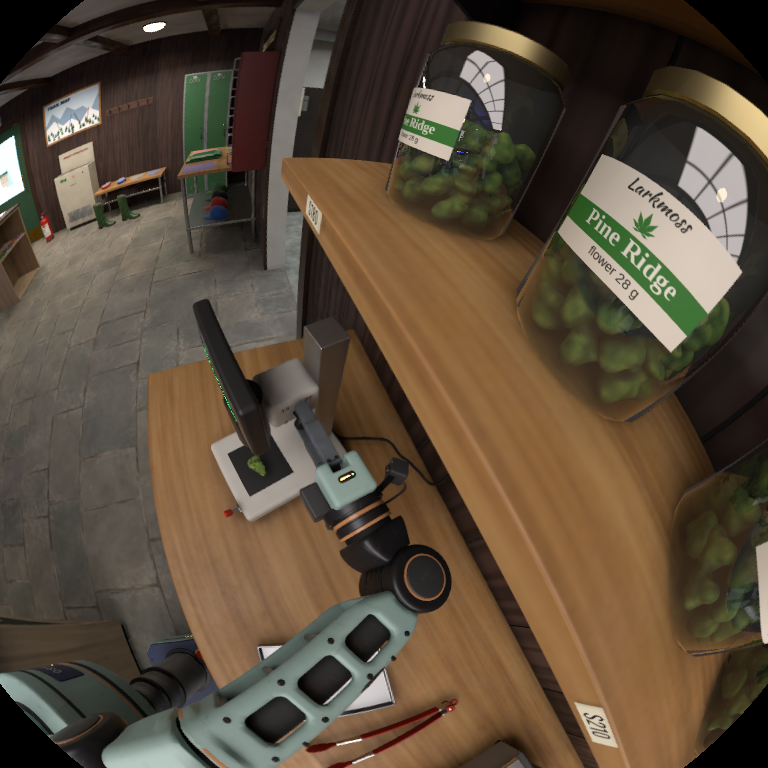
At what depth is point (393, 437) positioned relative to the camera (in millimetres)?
604

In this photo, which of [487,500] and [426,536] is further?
[426,536]

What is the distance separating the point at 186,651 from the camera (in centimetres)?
57.8

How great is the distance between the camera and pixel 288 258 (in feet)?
7.747

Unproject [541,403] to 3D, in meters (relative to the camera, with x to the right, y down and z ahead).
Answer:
(0.065, 0.008, 0.109)

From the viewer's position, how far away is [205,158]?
175.1 centimetres

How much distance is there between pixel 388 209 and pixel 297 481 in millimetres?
435

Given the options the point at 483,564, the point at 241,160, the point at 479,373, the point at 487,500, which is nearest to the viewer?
the point at 487,500

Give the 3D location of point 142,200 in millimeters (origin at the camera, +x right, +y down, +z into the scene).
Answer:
(-3578, -2719, 2683)

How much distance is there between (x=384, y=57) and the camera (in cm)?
32.4

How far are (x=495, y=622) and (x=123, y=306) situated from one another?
2826 millimetres

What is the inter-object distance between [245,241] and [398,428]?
8.846 feet

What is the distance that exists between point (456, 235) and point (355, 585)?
0.515 metres

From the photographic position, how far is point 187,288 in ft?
6.211

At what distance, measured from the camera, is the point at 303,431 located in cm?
35.5

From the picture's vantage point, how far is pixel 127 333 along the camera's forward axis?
1525 mm

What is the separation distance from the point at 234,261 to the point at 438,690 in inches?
112.44

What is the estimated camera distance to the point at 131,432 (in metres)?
1.201

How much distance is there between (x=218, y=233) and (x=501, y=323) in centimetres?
325.9

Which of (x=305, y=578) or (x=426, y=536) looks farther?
(x=426, y=536)

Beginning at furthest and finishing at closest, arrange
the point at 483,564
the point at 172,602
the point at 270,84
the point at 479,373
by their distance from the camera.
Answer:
the point at 270,84 > the point at 172,602 > the point at 483,564 > the point at 479,373

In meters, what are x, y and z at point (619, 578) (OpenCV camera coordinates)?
(0.091, 0.075, 0.069)
